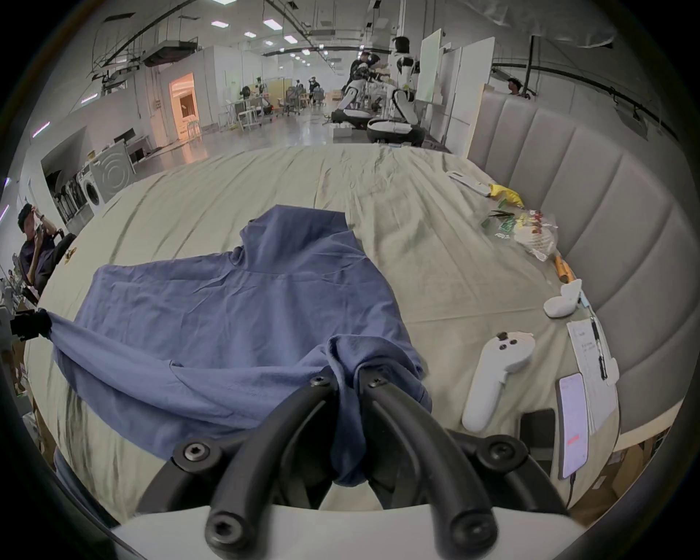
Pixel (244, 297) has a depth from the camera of 233 mm.
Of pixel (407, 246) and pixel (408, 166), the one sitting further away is pixel (408, 166).
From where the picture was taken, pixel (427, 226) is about 349 mm away.
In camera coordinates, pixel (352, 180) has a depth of 458 mm.
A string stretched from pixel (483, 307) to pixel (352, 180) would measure 392 mm.
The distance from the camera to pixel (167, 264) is 258 mm.
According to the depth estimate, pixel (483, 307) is 247 mm from the camera.
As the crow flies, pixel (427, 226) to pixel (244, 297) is 317 mm.
